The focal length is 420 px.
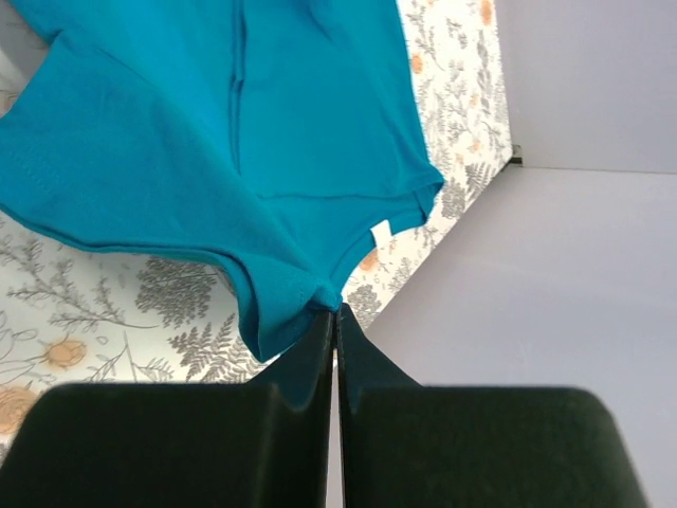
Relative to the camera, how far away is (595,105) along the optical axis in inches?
21.61

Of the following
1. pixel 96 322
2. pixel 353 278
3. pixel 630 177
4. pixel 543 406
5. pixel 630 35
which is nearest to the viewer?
pixel 543 406

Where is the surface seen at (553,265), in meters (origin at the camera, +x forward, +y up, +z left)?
(0.491, -0.008, -0.255)

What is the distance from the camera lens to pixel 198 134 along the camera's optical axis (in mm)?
234

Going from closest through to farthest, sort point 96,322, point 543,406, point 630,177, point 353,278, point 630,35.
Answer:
1. point 543,406
2. point 96,322
3. point 353,278
4. point 630,35
5. point 630,177

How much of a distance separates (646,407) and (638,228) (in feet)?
0.795

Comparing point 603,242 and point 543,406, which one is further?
point 603,242

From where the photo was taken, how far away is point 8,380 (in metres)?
0.230

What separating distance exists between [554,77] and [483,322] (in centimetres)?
35.7

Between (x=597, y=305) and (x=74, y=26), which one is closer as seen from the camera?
(x=74, y=26)

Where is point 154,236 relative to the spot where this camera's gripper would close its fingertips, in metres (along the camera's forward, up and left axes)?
(0.060, 0.030, 0.092)

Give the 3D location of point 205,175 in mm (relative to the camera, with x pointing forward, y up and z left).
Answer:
(223, 45, 72)

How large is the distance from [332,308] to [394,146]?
1.020 ft

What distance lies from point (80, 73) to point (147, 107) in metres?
0.034

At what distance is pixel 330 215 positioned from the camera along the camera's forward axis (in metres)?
0.381

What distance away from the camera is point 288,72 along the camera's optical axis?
0.316 m

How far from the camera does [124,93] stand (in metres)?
0.220

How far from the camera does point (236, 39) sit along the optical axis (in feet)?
0.923

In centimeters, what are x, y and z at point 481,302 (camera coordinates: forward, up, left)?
(48.4, -5.1, -16.7)

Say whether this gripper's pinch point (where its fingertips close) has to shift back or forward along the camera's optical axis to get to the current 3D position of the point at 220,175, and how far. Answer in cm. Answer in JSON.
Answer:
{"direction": "forward", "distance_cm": 7.7}

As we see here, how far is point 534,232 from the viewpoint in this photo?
547 mm

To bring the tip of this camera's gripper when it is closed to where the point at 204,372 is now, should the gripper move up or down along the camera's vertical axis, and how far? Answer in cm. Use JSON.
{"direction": "down", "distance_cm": 6.8}

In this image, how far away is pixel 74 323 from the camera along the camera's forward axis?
24.8cm

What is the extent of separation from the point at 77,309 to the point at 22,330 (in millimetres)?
28

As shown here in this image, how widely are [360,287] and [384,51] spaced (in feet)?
0.757

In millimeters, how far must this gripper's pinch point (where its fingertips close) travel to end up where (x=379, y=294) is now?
316

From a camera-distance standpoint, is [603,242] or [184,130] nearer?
[184,130]
